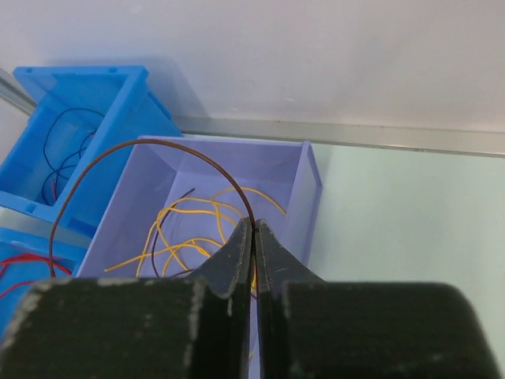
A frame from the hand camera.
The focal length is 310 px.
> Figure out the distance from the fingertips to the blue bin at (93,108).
31.9 cm.
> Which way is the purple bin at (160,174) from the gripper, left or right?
Left.
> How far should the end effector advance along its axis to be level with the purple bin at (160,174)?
13.6 cm.
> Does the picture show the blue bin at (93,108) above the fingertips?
Yes.
